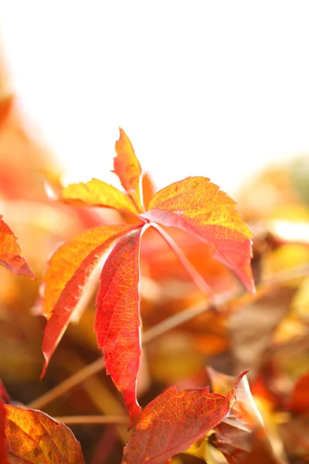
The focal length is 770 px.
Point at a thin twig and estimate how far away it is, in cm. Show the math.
Pixel: (92, 419)
Edges: (55, 419), (127, 419)
Apparent span = 127 − 55 = 72 px
Actual span ≈ 3.2 cm
Depth = focal length × actual span / apparent span = 770 × 3.2 / 72 = 34.2 cm
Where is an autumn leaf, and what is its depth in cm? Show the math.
Pixel: (123, 259)
Edges: (45, 366), (200, 178)
Apparent span = √((200 − 45)² + (366 − 178)²) = 244 px
Actual span ≈ 8.8 cm
Depth = focal length × actual span / apparent span = 770 × 8.8 / 244 = 27.8 cm
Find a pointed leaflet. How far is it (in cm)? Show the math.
Pixel: (120, 317)
Edges: (120, 238), (131, 422)
Apparent span = √((131 − 120)² + (422 − 238)²) = 184 px
Actual span ≈ 6.5 cm
Depth = focal length × actual span / apparent span = 770 × 6.5 / 184 = 27.2 cm
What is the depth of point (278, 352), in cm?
42.0
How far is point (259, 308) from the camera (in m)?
0.436
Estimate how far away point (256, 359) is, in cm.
40.7
